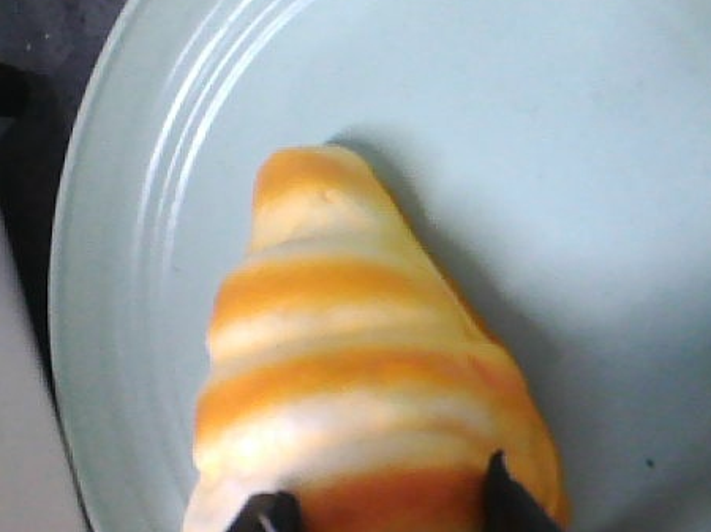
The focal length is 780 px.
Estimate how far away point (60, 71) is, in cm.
26.1
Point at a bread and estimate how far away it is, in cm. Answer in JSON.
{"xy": [362, 395], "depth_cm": 11.4}
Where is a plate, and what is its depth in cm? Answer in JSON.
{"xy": [635, 161], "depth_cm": 14.7}
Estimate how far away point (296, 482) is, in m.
0.11
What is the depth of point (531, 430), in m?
0.13
